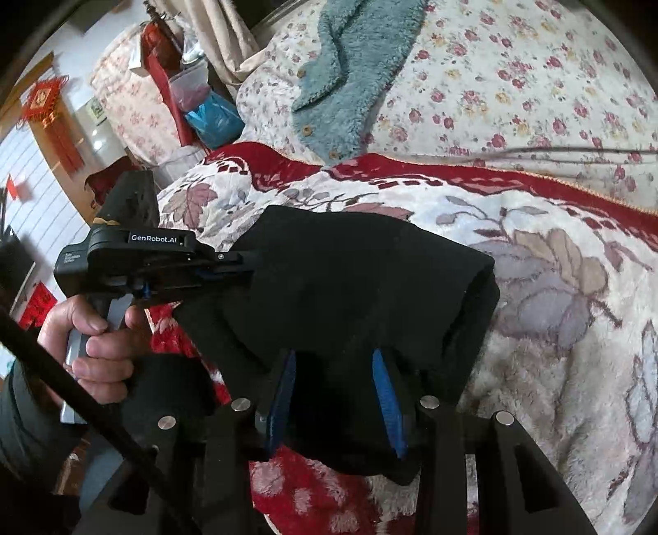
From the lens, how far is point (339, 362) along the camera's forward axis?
12.4 cm

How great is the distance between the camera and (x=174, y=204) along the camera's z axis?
519 millimetres

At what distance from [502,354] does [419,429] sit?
0.280ft

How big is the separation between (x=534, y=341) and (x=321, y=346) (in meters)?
0.12

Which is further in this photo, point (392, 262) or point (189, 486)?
point (392, 262)

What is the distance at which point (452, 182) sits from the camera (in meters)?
0.28

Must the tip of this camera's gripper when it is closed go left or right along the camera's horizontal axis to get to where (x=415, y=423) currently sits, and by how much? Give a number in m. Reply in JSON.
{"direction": "right", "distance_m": 0.025}

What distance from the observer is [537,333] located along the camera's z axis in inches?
4.41

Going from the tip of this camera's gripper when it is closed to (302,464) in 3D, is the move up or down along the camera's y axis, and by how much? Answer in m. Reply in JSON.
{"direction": "down", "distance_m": 0.066}

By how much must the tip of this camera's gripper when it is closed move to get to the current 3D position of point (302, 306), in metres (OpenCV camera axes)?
(-0.018, -0.028, 0.020)

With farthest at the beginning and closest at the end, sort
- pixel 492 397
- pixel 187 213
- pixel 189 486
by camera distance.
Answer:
pixel 187 213 > pixel 492 397 > pixel 189 486

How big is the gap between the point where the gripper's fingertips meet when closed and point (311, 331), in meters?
0.02

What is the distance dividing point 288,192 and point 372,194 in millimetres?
128

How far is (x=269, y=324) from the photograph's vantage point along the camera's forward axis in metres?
0.15

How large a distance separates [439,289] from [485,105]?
38.7cm

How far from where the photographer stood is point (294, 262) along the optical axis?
170 mm

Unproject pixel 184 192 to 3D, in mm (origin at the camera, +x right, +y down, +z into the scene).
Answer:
(-378, -257, 536)

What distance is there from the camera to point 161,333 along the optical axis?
0.877 feet

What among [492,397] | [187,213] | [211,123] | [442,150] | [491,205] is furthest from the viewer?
[211,123]

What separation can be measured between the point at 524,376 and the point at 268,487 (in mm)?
168

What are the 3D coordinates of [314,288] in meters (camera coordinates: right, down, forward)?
(-0.010, -0.002, 0.151)

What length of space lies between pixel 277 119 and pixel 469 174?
1.920 feet

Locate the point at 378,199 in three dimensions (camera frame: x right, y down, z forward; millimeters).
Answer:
(58, -113, 290)

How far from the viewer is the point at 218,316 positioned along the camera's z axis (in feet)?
0.58

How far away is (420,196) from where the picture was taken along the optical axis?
0.27 metres

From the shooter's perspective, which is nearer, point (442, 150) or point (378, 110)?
point (442, 150)

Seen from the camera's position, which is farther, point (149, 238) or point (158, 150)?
point (158, 150)
